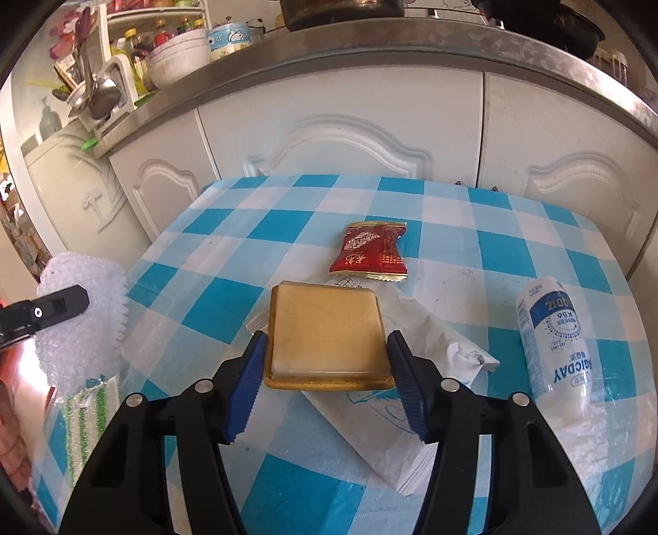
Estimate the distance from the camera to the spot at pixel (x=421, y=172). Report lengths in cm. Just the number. 29.9
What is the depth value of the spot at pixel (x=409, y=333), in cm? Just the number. 13.4
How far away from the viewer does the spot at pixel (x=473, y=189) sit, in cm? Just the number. 27.5
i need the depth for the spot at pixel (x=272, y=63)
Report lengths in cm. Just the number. 21.9
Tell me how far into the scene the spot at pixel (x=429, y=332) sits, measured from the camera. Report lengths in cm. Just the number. 13.0
